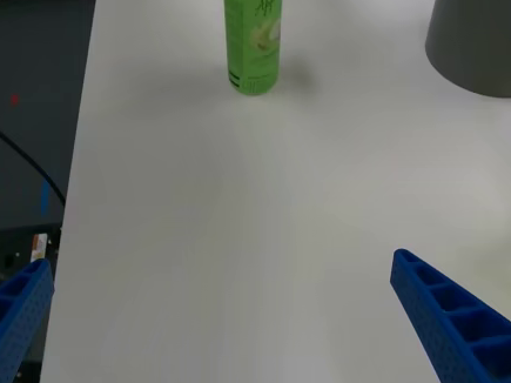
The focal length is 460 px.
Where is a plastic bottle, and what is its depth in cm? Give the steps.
Location: (253, 9)
Opposite edges: (223, 5), (282, 5)
Size in pixels = 282 − 223 = 59 px
Real size ≈ 6.0 cm
Depth = focal length × real size ÷ size in pixels = 460 × 6.0 ÷ 59 = 46.8 cm
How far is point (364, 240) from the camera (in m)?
0.43
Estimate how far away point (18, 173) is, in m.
1.49
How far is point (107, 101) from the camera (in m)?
0.55
